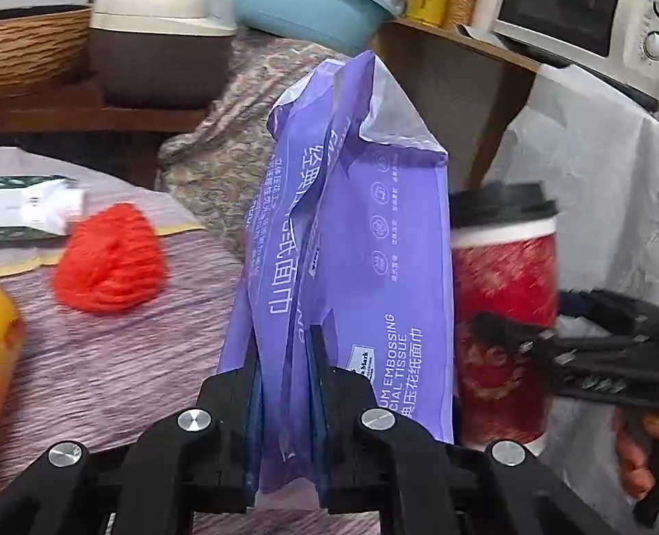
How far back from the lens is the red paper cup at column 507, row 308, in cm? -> Roughly 22.0 cm
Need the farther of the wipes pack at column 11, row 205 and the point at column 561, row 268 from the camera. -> The point at column 561, row 268
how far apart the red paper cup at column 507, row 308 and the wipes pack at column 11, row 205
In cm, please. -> Roughly 34.2 cm
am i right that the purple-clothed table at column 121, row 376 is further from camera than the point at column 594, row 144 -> No
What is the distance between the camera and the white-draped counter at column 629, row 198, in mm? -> Roughly 467 mm
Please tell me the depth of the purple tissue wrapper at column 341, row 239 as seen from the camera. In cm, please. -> Roughly 15.3 cm
